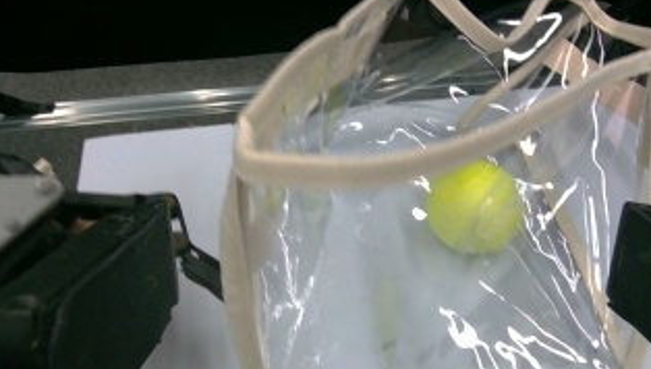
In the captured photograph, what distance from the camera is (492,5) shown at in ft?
4.33

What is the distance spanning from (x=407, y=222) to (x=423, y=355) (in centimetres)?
10.3

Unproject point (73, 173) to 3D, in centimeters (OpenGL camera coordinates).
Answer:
(-66.8, 3.0, -123.7)

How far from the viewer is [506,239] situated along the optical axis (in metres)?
0.34

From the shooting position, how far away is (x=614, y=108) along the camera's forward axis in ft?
1.15

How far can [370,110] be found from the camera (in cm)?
41.4

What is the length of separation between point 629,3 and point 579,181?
1159 millimetres

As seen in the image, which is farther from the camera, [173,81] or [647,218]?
[173,81]

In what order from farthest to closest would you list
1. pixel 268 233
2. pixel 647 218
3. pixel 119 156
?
pixel 119 156 > pixel 268 233 > pixel 647 218

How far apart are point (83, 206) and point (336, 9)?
113.1 centimetres

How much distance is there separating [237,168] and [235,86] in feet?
4.32

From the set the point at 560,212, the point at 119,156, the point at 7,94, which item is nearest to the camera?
the point at 560,212

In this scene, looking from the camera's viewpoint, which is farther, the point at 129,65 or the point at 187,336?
the point at 129,65

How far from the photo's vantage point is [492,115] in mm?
380

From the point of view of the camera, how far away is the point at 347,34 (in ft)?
0.66

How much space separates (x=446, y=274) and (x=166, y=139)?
26.4 centimetres

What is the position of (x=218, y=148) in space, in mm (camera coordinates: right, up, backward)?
(-92, 32, -399)

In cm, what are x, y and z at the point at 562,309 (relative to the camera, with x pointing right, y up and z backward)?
(17.0, -9.0, -31.1)

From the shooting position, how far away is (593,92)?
0.619 feet

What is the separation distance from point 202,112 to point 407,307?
46.13 inches

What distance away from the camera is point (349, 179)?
0.409 feet

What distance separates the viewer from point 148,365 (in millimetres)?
299

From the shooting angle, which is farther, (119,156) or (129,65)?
(129,65)
